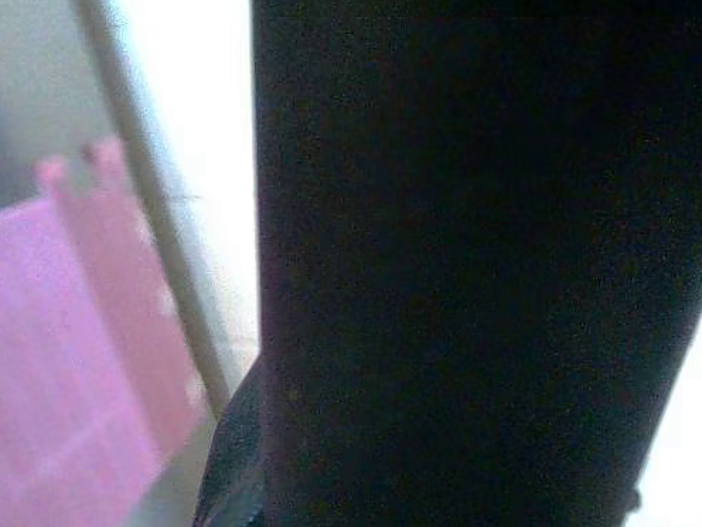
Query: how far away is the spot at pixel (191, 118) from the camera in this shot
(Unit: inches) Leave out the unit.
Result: 28.5
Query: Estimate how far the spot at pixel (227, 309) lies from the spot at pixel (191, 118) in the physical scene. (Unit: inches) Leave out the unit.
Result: 11.1
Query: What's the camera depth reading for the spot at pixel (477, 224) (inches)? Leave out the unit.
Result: 2.4
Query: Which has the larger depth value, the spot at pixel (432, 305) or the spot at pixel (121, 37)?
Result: spot at pixel (121, 37)
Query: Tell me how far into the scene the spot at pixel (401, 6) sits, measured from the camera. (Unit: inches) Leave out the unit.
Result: 2.3
